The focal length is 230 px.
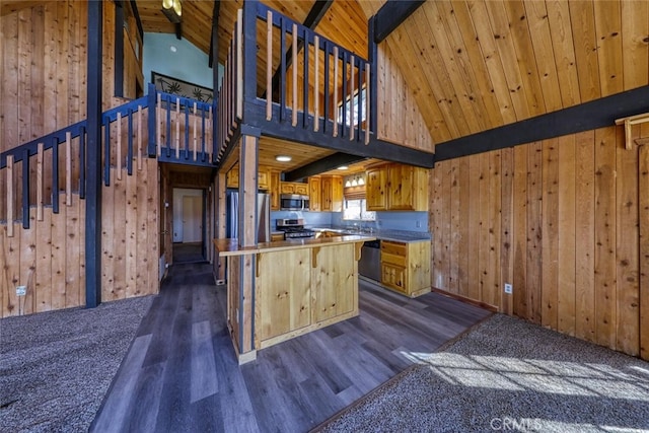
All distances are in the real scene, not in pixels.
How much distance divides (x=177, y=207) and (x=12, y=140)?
6027mm

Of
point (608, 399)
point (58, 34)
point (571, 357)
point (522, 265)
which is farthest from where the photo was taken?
point (58, 34)

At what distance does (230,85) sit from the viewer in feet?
8.79

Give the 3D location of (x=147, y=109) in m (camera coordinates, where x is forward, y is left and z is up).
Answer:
(3.63, 2.79, 1.70)

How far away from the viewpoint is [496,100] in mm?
2873

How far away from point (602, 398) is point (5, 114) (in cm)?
722

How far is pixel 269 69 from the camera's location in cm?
223

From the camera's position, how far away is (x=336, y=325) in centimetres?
274

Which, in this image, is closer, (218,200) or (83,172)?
(83,172)

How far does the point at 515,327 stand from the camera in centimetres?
272

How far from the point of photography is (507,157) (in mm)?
3045

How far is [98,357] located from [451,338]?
134 inches

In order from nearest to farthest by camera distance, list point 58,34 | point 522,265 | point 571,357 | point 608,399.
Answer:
point 608,399 < point 571,357 < point 522,265 < point 58,34

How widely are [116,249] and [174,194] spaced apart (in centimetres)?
628

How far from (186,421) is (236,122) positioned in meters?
2.37

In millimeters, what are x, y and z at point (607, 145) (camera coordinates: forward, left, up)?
(2311, -2843, 712)

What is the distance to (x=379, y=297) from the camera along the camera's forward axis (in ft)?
11.8

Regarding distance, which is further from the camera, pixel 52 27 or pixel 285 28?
pixel 52 27

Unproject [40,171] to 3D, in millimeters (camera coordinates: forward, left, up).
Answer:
(2896, 3577, 561)

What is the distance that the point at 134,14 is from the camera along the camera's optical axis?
17.5ft

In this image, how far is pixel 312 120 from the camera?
101 inches

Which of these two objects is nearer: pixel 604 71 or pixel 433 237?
pixel 604 71

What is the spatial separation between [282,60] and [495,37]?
2.25 metres
